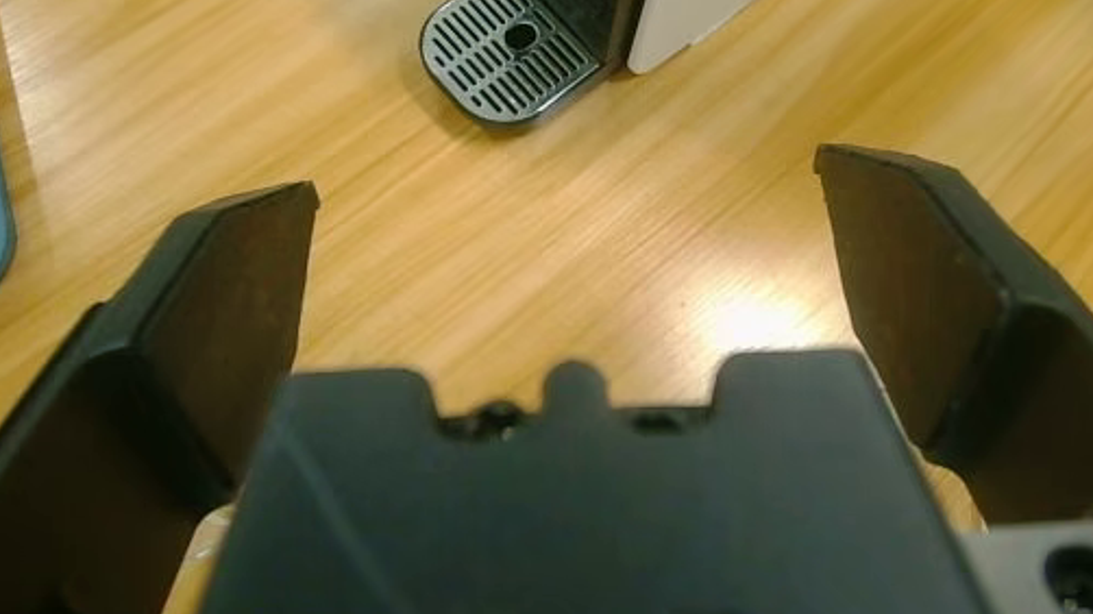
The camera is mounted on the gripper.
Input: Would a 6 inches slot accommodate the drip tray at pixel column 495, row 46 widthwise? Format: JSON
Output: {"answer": true}
